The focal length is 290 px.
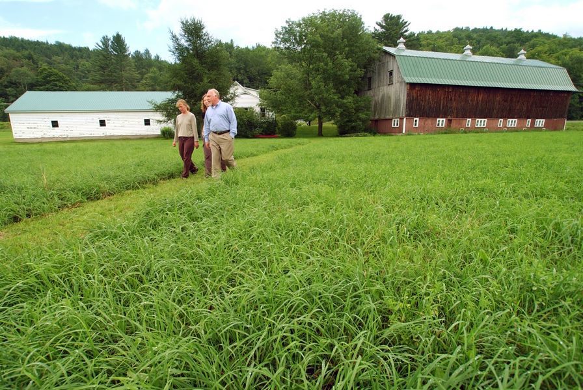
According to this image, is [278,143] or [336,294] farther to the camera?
[278,143]

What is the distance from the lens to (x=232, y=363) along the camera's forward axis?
1.62m

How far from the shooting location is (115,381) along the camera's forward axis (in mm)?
1570

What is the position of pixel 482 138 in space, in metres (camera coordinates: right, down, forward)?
(11.01, -3.28, 16.83)

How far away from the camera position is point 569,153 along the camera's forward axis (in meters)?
7.97

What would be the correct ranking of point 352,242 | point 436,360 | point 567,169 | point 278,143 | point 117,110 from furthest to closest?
point 117,110
point 278,143
point 567,169
point 352,242
point 436,360

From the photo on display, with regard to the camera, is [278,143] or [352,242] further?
[278,143]

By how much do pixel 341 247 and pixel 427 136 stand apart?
21.1m

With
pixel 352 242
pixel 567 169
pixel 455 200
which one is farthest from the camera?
pixel 567 169

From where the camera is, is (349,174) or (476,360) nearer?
(476,360)

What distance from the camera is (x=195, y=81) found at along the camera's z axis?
26609 mm

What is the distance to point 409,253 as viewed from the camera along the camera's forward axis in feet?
8.59

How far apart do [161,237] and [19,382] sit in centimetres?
167

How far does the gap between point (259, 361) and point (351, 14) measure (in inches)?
1384

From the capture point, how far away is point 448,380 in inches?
52.9

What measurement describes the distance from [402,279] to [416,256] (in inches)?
17.4

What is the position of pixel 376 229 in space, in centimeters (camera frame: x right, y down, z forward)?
(89, 36, 306)

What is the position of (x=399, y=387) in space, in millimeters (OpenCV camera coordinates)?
(534, 947, 1438)

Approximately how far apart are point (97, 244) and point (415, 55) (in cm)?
3292

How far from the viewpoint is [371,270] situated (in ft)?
7.34

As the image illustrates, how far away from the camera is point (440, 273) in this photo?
2.20 metres

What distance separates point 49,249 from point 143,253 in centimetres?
95

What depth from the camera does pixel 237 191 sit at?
4805 mm
